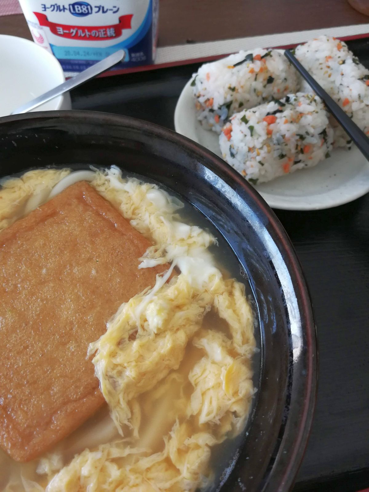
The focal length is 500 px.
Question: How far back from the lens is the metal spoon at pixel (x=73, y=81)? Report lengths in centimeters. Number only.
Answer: 36.4

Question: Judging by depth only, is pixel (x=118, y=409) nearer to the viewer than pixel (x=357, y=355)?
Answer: Yes

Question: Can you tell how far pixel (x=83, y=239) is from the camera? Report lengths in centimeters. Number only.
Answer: 30.7

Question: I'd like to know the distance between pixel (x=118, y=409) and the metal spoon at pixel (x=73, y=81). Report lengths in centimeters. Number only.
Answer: 23.4

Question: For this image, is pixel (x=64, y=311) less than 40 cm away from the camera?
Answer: Yes

